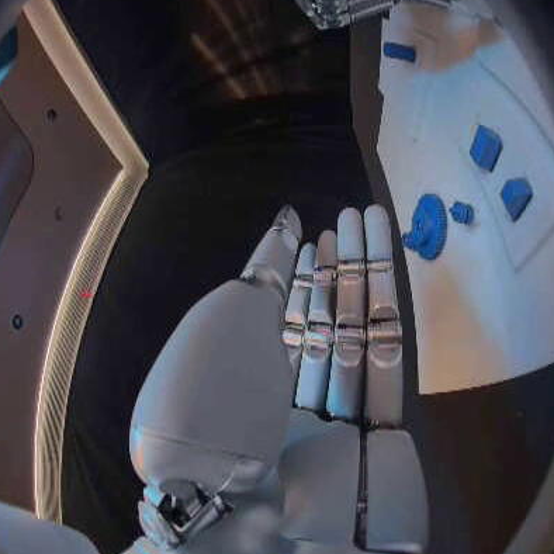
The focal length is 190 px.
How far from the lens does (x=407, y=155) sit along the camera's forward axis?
0.739ft

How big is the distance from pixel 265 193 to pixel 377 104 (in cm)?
67.2

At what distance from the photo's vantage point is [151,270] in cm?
96.0

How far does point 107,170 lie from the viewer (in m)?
1.179

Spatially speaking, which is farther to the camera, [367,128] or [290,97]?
[290,97]

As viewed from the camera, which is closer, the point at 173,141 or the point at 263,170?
the point at 263,170

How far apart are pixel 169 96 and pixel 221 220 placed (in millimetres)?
1017

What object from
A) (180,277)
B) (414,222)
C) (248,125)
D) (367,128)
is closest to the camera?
(414,222)

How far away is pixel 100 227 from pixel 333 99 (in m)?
1.827

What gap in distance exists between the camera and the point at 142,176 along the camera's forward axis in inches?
55.89

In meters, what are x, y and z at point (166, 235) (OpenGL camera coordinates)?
(-0.663, 0.212, -1.023)

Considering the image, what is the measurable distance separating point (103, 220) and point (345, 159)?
1780 mm

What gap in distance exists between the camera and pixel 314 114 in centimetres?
98.5

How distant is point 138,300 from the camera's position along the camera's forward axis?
0.911 metres

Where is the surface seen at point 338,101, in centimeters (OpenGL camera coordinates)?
(36.0, 79.0, -89.0)

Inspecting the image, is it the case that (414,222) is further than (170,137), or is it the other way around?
(170,137)

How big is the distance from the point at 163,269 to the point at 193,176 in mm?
573

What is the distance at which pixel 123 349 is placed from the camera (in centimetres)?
81.0

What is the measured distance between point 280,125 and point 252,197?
50.7cm

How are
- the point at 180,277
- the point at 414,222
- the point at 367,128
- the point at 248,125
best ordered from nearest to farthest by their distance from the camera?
the point at 414,222, the point at 367,128, the point at 180,277, the point at 248,125

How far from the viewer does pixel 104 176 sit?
1.160m

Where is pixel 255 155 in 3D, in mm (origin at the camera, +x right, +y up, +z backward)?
(-120, 581, -1048)

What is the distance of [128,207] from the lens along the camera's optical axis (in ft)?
4.298
